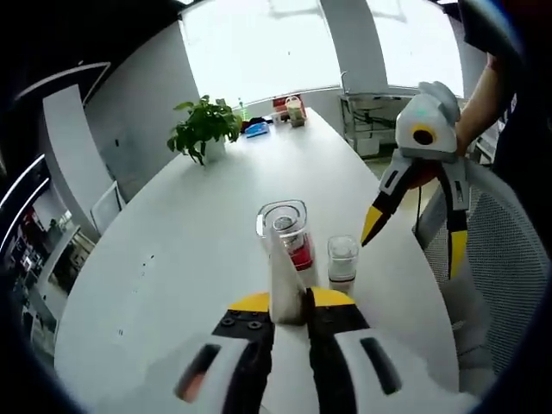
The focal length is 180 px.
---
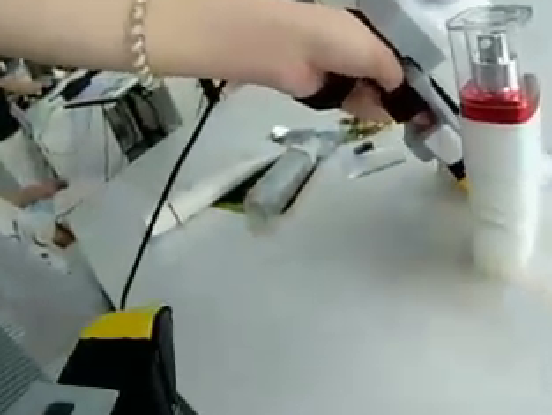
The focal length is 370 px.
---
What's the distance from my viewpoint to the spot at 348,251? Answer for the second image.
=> About 29 cm.
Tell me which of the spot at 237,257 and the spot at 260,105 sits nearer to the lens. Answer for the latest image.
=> The spot at 237,257.
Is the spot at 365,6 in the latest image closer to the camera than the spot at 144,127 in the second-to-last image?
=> Yep.
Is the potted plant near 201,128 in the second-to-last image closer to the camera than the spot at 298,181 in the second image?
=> Nope.
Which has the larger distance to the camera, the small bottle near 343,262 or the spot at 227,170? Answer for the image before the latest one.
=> The spot at 227,170.
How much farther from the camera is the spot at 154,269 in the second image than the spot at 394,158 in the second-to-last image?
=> 18 cm.
